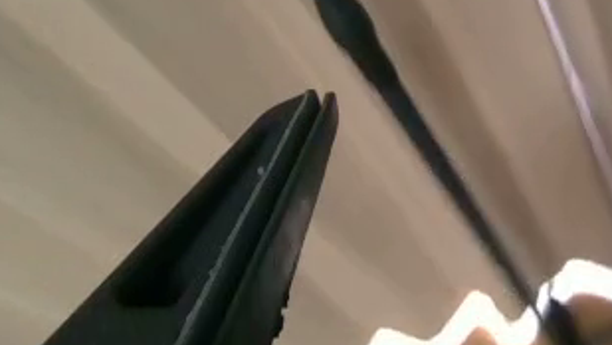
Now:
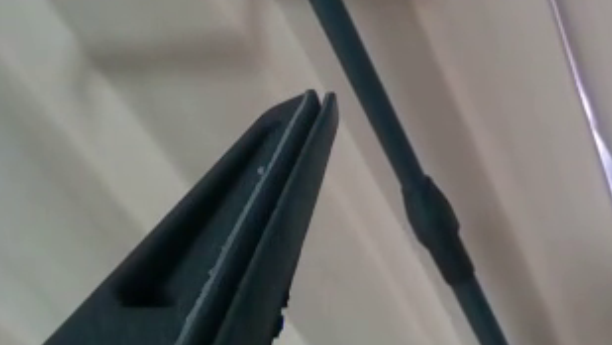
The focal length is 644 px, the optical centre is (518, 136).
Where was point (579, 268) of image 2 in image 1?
[509, 71]
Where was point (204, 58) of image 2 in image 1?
out of view
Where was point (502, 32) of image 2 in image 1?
out of view
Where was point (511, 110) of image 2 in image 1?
out of view
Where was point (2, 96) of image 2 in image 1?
out of view
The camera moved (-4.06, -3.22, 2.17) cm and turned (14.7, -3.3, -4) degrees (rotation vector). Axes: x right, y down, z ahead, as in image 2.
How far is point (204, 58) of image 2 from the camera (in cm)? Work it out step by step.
In image 1: out of view, so can't triangulate
Depth ≈ 56.3 cm
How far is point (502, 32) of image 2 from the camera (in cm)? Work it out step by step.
In image 1: out of view, so can't triangulate
Depth ≈ 59.4 cm
